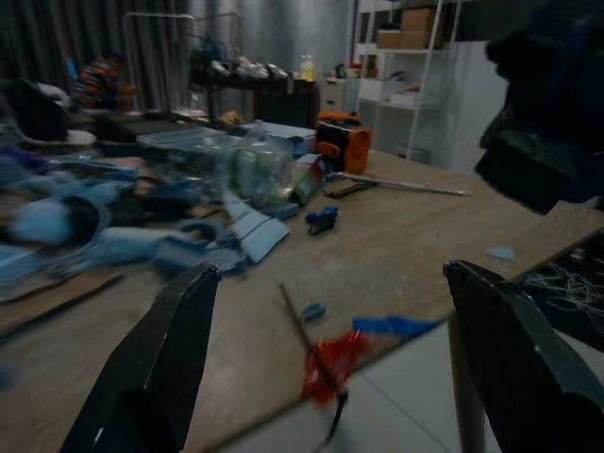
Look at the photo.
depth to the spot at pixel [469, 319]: 10 centimeters
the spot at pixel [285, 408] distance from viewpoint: 21 centimeters
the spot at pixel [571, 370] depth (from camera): 7 centimeters
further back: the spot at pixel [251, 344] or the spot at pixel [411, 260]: the spot at pixel [411, 260]
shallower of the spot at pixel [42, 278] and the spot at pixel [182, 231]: the spot at pixel [42, 278]
